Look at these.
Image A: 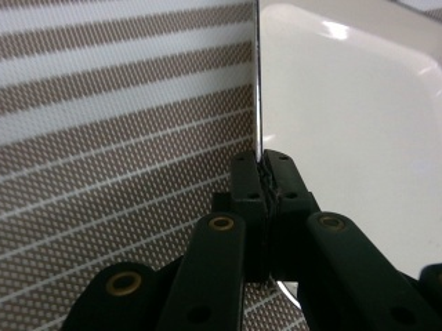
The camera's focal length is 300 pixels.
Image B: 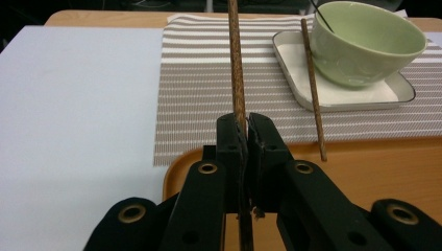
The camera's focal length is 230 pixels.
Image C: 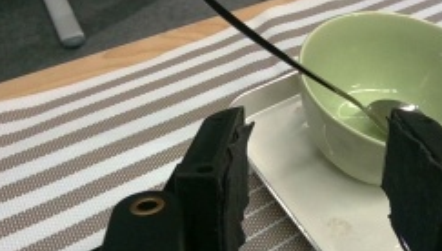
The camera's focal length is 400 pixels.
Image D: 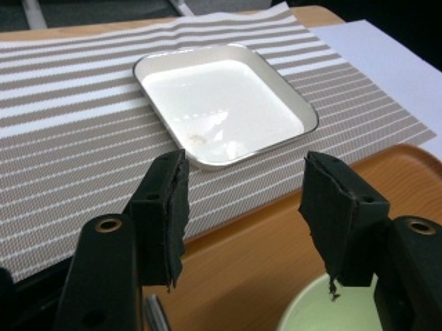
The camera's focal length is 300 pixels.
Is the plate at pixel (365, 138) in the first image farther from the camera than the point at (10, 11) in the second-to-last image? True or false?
false

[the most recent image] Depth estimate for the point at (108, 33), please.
roughly 360 millimeters

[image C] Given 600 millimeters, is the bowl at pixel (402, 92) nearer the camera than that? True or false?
true

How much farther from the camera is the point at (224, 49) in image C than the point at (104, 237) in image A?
234 millimeters

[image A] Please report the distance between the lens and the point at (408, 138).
roughly 161 millimeters

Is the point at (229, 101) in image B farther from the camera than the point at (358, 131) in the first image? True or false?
true

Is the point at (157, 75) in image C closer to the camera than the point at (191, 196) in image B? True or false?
false

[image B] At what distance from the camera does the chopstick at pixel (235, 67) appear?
roughly 130 millimeters

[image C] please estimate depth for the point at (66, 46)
roughly 1312 millimeters

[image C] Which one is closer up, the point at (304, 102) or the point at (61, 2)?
the point at (304, 102)

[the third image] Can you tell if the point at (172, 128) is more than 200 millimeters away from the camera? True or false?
true

